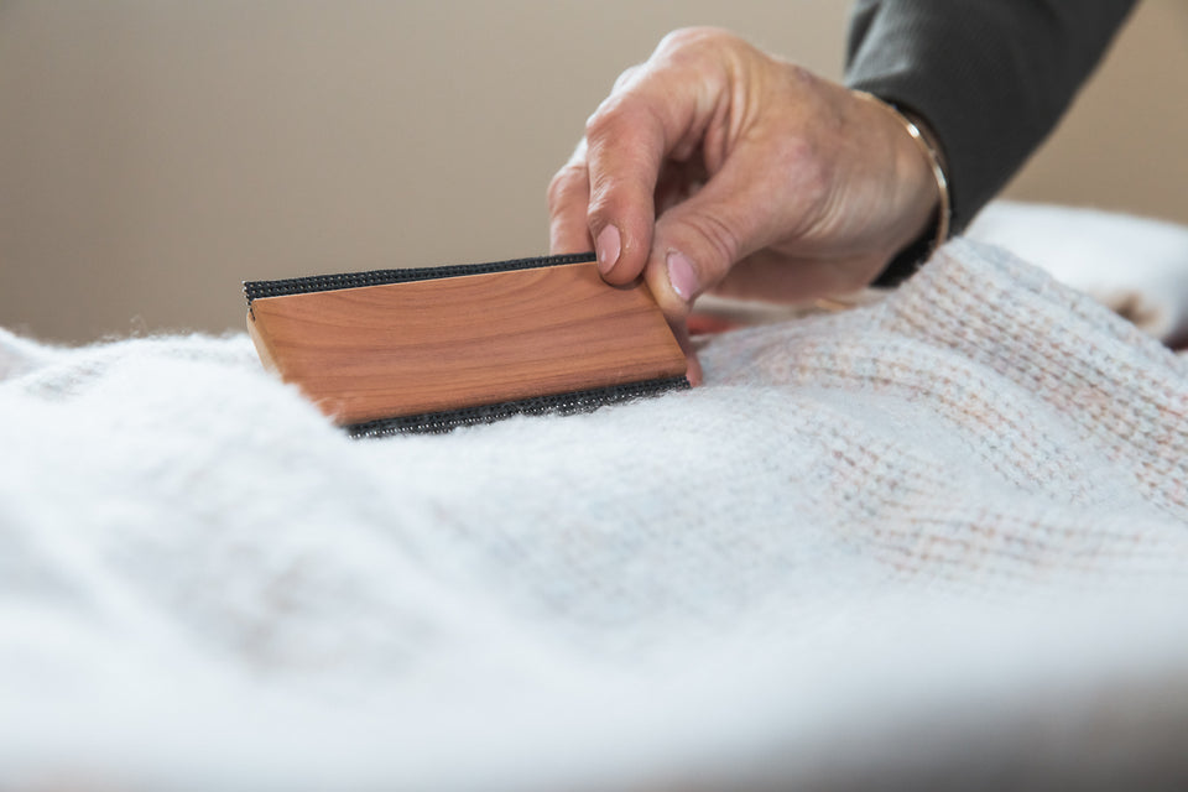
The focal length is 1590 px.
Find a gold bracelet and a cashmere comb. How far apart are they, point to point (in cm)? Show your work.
Gold bracelet: at (932, 163), depth ≈ 44.2 cm
Cashmere comb: at (463, 343), depth ≈ 29.9 cm
Offset across the image ≈ 13.1 cm
Depth offset = 44.2 - 29.9 = 14.3 cm
Distance = √(offset across the image² + depth offset²) = √(13.1² + 14.3²) = 19.4 cm
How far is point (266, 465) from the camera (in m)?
0.23
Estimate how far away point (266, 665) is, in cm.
22.2
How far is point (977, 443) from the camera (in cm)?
29.7
